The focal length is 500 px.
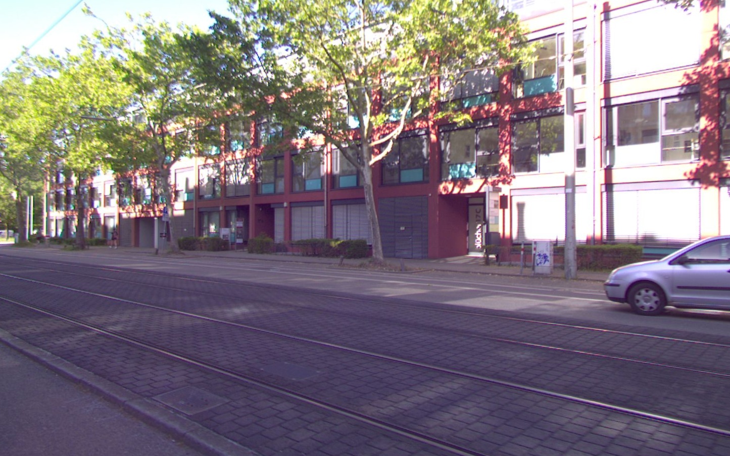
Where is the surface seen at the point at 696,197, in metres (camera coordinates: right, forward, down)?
(11.29, 16.78, -1.01)

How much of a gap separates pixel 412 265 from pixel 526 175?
600cm

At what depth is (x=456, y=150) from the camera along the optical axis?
2521cm

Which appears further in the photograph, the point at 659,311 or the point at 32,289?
the point at 32,289

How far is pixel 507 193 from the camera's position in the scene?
21399 millimetres

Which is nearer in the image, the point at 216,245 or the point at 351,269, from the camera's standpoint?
the point at 351,269

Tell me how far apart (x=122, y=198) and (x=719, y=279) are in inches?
1993

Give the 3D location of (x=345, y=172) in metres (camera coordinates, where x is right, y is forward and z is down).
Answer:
(-1.14, 30.31, -3.26)

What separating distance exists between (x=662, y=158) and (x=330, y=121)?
13.9 m

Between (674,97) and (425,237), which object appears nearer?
(674,97)

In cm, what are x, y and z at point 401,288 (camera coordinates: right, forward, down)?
(102, 1373, 159)

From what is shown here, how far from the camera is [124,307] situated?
9.47m

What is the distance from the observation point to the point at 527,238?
2095 centimetres

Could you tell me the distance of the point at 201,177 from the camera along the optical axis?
3907cm

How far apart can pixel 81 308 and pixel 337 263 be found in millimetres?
15539

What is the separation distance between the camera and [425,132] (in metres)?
24.5

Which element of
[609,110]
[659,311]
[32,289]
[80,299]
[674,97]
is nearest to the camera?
[659,311]

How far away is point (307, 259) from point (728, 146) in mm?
19135

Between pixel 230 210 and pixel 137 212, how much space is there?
15.2 m

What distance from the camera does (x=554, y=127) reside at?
23.5 m

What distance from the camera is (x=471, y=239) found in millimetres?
26072

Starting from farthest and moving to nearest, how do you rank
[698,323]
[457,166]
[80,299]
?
[457,166] → [80,299] → [698,323]

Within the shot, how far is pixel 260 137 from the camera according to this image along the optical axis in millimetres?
34413
